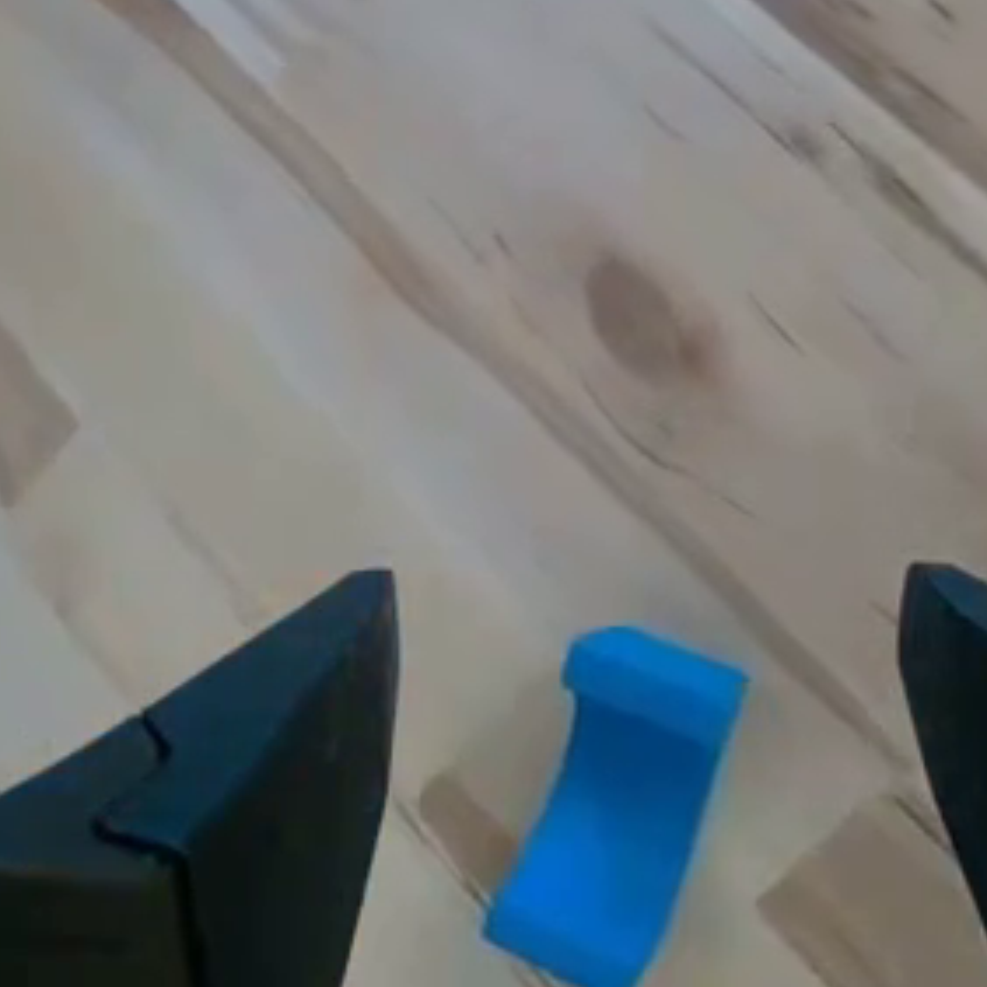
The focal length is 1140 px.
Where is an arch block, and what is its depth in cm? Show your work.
Position in the image: (617, 806)
Opposite edges: (559, 977), (667, 640)
Size in pixels = sqrt((667 - 559)^2 + (977 - 640)^2) = 354 px
True size ≈ 6.7 cm
Depth = focal length * true size / size in pixels = 1140 * 6.7 / 354 = 21.6 cm
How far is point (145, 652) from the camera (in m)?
0.278
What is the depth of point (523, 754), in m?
0.245
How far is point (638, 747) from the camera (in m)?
0.223
